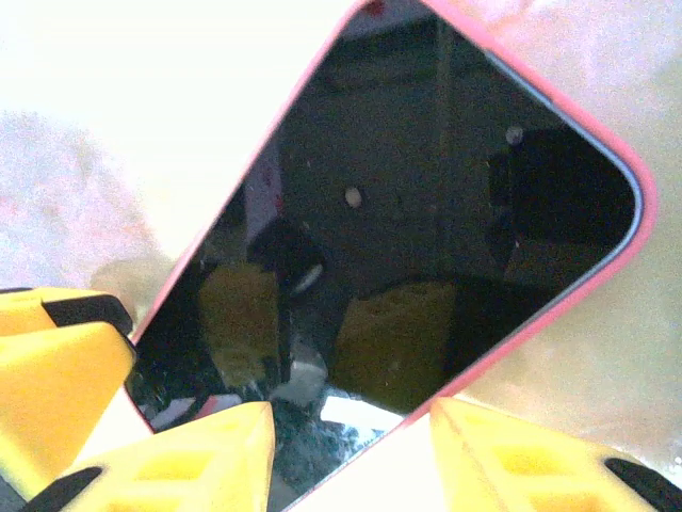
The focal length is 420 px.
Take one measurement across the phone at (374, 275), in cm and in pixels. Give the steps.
Physical size ≈ 7.9 cm
Edge pixels: (247, 173), (486, 365)
Apparent size = √((486 - 247)² + (365 - 173)²) = 307 px
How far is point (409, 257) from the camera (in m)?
0.099
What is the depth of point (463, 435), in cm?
7.2
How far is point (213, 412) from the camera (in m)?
0.134
